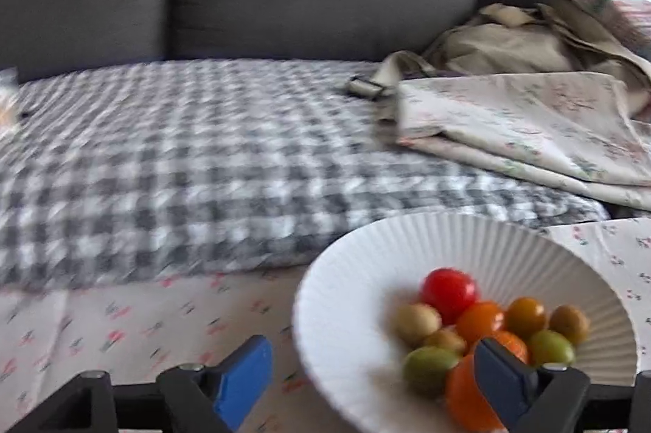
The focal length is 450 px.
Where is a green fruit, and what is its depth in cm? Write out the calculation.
Location: (428, 365)
Edges: (415, 392), (438, 347)
Apparent span = √((438 − 415)² + (392 − 347)²) = 51 px
Real span ≈ 2.8 cm
Distance from the camera = focal length × real span / apparent span = 450 × 2.8 / 51 = 24.7 cm
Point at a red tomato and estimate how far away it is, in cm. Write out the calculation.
Location: (448, 291)
Edges: (430, 272), (465, 309)
Apparent span = √((465 − 430)² + (309 − 272)²) = 51 px
Real span ≈ 3.4 cm
Distance from the camera = focal length × real span / apparent span = 450 × 3.4 / 51 = 30.0 cm
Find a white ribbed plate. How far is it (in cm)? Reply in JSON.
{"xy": [373, 269], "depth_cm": 31.9}
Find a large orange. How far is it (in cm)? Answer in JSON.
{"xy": [468, 407], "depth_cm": 20.7}
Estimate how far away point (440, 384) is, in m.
0.235
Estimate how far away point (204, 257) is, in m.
0.331
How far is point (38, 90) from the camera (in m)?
0.581
